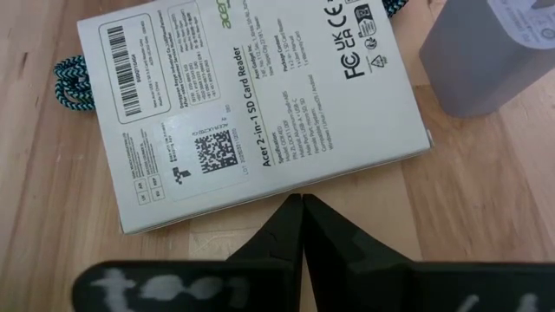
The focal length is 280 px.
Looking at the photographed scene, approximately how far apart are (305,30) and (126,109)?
7.2 centimetres

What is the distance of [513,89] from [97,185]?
0.17m

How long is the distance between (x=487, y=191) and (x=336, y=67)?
76mm

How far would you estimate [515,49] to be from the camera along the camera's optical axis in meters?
0.08

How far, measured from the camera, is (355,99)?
0.332 feet

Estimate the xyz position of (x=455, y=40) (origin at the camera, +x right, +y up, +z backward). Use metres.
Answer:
(0.066, 0.044, -0.104)

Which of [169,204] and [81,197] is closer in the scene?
[169,204]

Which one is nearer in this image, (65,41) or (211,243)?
(211,243)

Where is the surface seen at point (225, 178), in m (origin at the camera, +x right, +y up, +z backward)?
(-0.019, -0.007, -0.099)

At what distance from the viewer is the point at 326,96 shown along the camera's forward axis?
0.10 m

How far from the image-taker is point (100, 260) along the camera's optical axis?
110 millimetres

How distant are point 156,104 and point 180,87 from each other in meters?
0.01

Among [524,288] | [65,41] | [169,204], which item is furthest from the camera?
[65,41]

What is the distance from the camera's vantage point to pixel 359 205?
4.33 inches

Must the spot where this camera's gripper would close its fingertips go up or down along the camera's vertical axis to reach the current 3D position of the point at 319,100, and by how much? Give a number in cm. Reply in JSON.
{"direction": "up", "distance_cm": 4.0}

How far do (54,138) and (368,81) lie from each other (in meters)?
0.14

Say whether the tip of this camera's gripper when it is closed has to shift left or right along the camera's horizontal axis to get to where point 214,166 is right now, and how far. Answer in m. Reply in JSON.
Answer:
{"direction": "left", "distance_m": 0.033}

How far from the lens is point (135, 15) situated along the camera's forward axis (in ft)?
0.35

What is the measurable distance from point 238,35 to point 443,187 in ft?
0.32

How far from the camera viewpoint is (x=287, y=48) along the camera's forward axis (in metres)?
0.10

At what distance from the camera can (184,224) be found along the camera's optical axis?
11.3cm

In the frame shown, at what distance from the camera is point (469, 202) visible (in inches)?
4.23

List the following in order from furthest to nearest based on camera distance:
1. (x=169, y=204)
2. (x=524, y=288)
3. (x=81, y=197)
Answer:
1. (x=81, y=197)
2. (x=169, y=204)
3. (x=524, y=288)

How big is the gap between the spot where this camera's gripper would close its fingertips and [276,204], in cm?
1.2

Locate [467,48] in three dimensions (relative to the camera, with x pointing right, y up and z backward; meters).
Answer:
(0.067, 0.039, -0.098)

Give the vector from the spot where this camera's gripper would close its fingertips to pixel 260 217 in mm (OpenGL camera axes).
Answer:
(-18, -4, -2)

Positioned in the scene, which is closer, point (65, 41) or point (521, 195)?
point (521, 195)
